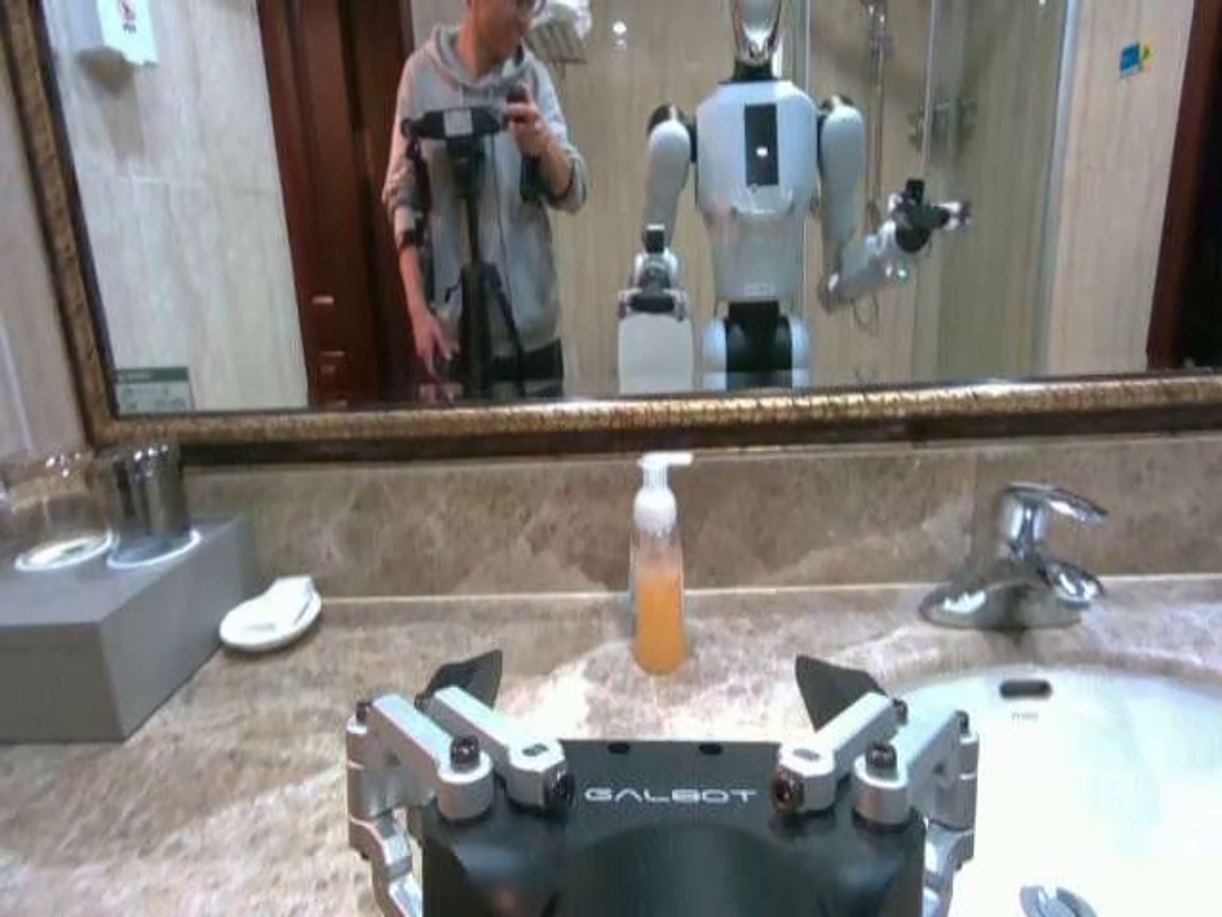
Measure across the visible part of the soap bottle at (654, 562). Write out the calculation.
Real size ≈ 4.9 cm
Opposite edges: (631, 562), (683, 563)
Apparent size = sqrt((683 - 631)^2 + (563 - 562)^2) = 52 px
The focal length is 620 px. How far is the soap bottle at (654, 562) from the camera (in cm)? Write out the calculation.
Distance from the camera = focal length * real size / apparent size = 620 * 4.9 / 52 = 58.4 cm
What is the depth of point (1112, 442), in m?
0.661
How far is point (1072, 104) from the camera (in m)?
2.116
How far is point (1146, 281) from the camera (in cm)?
182.8
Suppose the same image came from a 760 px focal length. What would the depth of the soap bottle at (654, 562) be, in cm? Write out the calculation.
Distance from the camera = focal length * real size / apparent size = 760 * 4.9 / 52 = 71.6 cm
